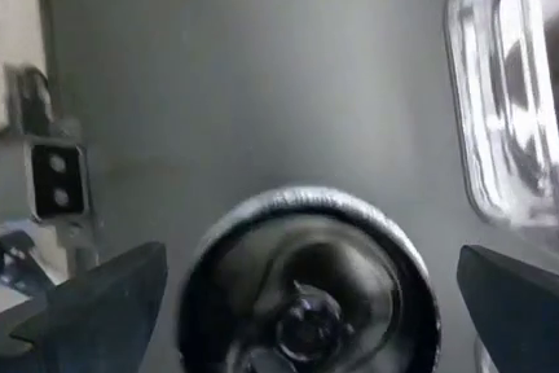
Can you tell how far the loose silver can located at x=304, y=298 is from the camera? Roughly is fine.
Answer:
The camera is 9cm from the loose silver can located at x=304, y=298.
